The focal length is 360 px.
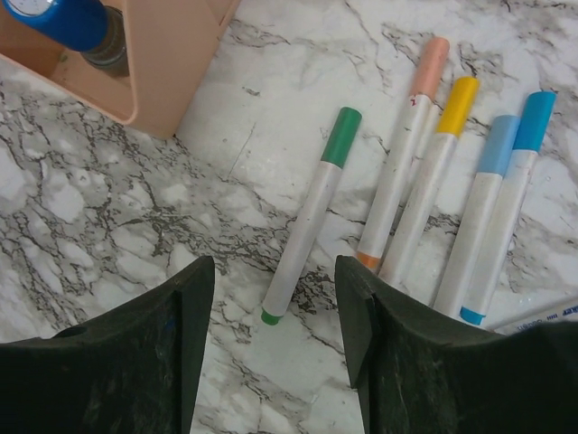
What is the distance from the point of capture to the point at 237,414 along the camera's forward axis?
206 mm

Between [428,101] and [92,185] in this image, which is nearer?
[428,101]

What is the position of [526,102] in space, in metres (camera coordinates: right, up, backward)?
(0.121, 0.060, -0.181)

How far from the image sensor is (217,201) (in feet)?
0.663

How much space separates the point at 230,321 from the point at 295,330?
1.48 inches

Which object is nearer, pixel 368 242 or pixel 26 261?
pixel 368 242

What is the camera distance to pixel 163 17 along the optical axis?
144 mm

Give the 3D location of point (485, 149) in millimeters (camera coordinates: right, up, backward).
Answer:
(101, 36, -183)

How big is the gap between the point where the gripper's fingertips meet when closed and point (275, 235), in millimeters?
51

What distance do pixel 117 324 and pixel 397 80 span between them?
17.7cm

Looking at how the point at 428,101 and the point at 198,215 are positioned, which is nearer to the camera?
the point at 428,101

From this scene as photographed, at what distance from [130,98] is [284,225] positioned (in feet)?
0.377

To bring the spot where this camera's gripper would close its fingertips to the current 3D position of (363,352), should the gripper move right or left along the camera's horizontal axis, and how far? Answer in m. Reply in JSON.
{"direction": "right", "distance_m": 0.027}

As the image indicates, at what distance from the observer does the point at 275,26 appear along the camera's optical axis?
0.195 metres

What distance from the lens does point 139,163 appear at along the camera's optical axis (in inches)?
8.09

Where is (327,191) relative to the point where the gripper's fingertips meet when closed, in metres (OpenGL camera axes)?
(0.026, 0.033, -0.042)

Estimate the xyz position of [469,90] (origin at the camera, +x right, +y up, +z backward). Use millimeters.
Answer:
(90, 64, -177)

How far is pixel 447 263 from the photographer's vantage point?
18.8cm

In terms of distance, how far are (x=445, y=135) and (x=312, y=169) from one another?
0.232 feet

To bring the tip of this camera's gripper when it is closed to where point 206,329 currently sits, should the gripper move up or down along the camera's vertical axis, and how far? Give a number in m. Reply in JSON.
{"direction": "down", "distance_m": 0.023}

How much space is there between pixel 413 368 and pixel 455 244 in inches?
5.58

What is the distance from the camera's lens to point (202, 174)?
20.2 centimetres

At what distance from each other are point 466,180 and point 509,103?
1.80 inches

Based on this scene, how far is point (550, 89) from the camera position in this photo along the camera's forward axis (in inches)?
7.19

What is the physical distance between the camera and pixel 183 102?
0.194 metres
